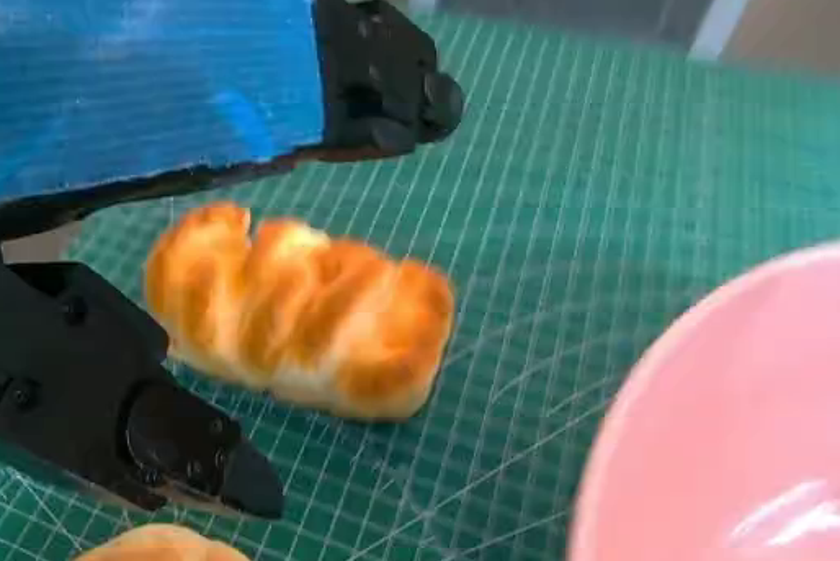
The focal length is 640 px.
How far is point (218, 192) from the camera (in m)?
0.300
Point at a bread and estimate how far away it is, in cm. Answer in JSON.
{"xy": [299, 313], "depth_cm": 21.3}
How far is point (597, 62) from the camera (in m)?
0.341
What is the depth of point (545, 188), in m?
0.291
